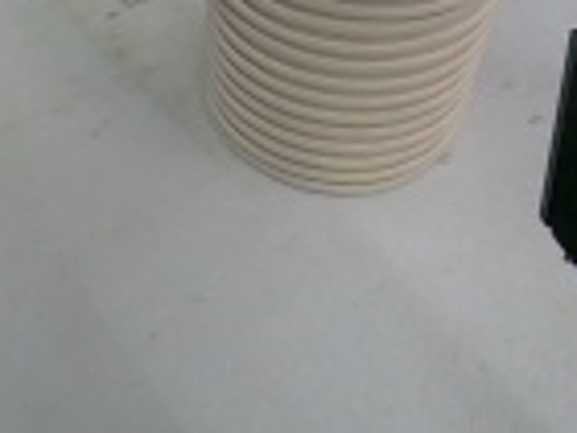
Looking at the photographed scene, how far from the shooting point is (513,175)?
0.248 metres

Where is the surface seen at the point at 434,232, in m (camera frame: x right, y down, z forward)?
(0.036, 0.004, 0.232)

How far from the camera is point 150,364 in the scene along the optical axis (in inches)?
7.90

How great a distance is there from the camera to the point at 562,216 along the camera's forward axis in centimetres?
11.6

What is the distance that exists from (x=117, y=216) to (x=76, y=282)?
0.022m

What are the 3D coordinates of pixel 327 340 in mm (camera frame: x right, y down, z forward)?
(8, 28, 210)

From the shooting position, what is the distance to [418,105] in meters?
0.220

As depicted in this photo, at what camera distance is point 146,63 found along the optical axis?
0.263 m

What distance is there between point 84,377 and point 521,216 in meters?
0.118

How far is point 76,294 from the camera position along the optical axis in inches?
8.28

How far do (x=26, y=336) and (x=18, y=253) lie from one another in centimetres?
2.4

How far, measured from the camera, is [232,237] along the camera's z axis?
22.5 cm

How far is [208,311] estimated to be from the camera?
0.212 metres

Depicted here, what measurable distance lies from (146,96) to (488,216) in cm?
9.9

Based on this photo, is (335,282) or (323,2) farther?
(335,282)

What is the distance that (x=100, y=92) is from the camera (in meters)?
0.254

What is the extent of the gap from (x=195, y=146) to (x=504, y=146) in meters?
0.085

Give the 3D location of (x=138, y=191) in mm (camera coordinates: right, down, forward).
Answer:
(-40, -7, 232)

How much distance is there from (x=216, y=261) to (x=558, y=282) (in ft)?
0.270

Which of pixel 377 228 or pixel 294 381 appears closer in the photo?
pixel 294 381
